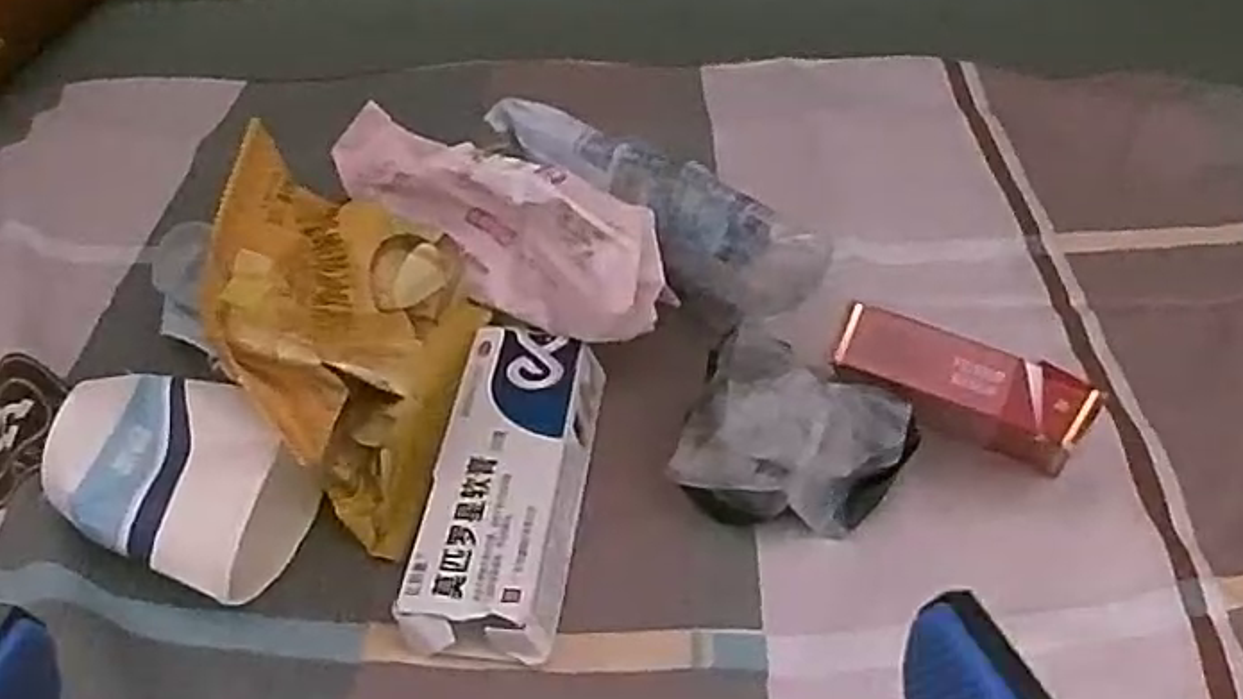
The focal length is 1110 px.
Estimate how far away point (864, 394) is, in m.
0.34
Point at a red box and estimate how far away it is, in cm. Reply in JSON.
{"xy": [1025, 410], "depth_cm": 32.2}
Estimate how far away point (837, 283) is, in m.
0.46
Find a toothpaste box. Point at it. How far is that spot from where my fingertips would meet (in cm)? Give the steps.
Where the fingertips would meet: at (501, 614), depth ≈ 12.9 cm
Toothpaste box: at (489, 564), depth ≈ 32.7 cm
Ahead = object depth - fingertip depth = 32.7 - 12.9 = 19.8 cm
Right of the fingertips ≈ -0.2 cm
Down from the fingertips ≈ 4.0 cm
Distance = √(ahead² + right² + down²) = √(19.8² + (-0.2)² + 4.0²) = 20.2 cm
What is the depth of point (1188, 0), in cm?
70.3
